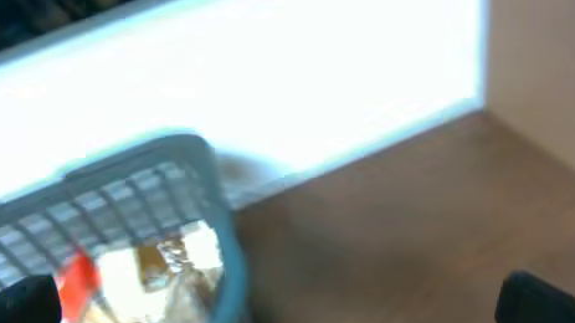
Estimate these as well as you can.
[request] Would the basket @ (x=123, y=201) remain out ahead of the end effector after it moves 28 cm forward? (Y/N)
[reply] Y
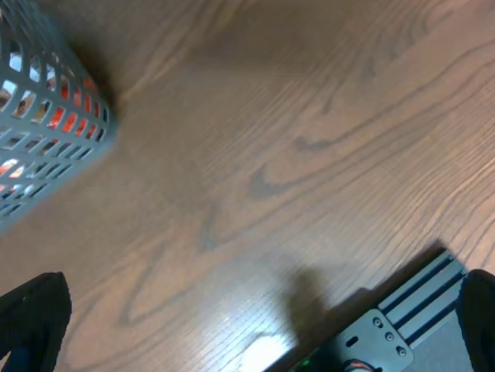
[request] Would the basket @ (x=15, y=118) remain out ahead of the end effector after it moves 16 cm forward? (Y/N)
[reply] Y
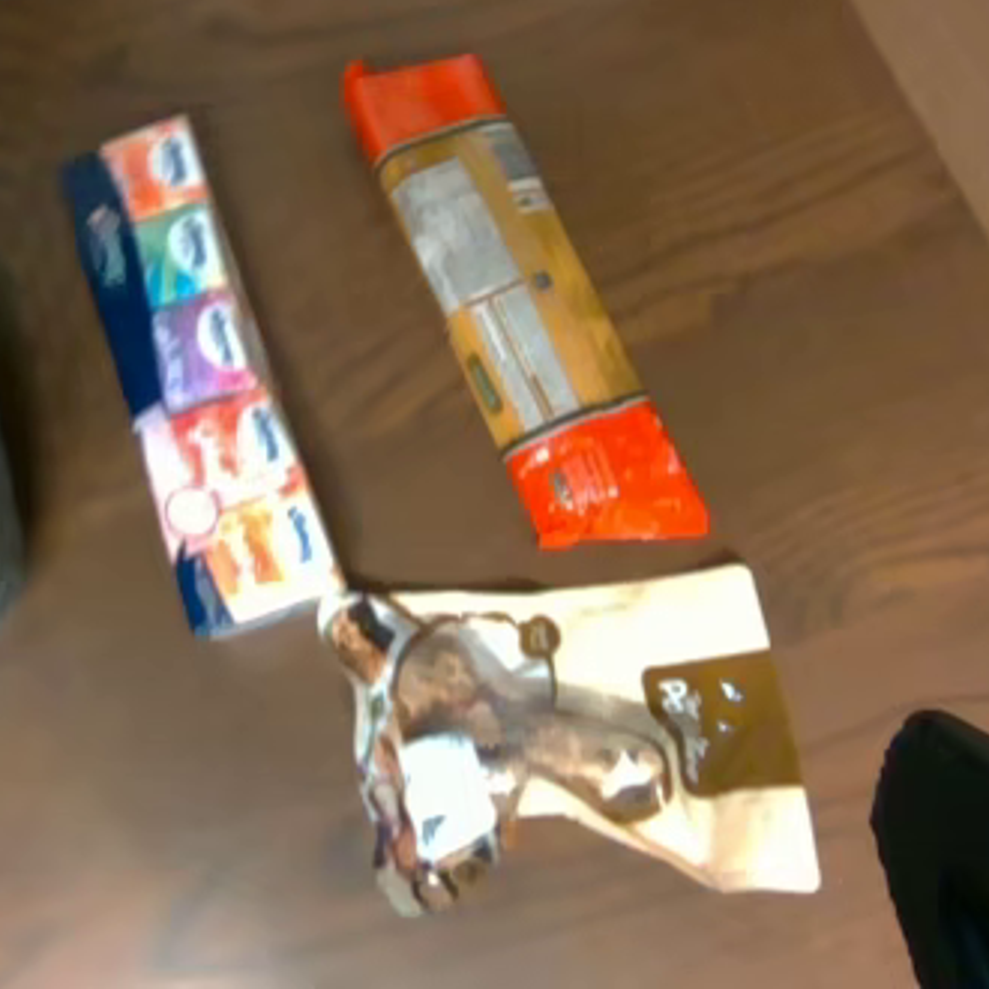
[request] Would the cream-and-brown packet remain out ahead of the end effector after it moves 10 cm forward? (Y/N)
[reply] Y
